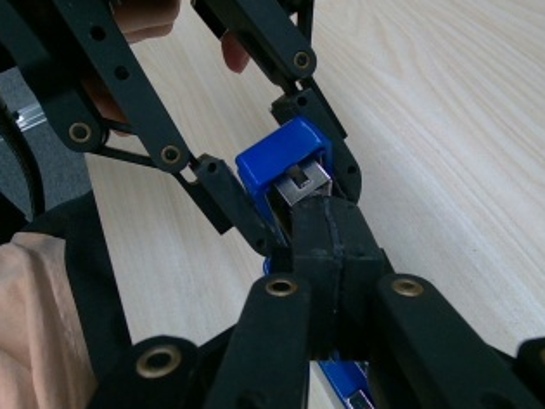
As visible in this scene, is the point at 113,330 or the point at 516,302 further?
the point at 113,330

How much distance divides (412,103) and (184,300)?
199 mm

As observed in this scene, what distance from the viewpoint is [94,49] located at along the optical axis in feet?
0.30

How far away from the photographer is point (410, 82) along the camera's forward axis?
0.27 m

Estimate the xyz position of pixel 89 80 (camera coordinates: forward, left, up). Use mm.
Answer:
(102, 49, 33)

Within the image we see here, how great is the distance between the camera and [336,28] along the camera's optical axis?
0.997ft

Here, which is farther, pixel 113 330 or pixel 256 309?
pixel 113 330

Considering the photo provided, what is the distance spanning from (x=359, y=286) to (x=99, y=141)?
0.253ft

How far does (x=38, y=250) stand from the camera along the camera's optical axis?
0.917ft

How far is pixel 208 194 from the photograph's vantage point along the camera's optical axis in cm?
11.2

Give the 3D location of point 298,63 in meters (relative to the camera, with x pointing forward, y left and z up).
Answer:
(0.112, -0.008, 0.042)

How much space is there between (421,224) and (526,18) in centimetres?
19.1

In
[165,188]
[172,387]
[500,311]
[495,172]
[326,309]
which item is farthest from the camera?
[165,188]

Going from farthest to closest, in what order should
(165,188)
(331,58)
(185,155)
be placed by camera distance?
(331,58) > (165,188) > (185,155)

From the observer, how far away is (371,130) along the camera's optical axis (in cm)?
25.4

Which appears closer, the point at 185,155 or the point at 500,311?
the point at 185,155

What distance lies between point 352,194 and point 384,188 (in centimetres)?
11.8

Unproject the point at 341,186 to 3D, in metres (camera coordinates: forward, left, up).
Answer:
(0.124, -0.023, 0.006)

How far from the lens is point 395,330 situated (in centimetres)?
6.1

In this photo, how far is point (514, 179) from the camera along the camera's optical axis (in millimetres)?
219

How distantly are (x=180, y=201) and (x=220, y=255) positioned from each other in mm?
50

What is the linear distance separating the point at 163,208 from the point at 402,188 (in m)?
0.16

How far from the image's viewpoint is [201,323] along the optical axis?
8.58 inches
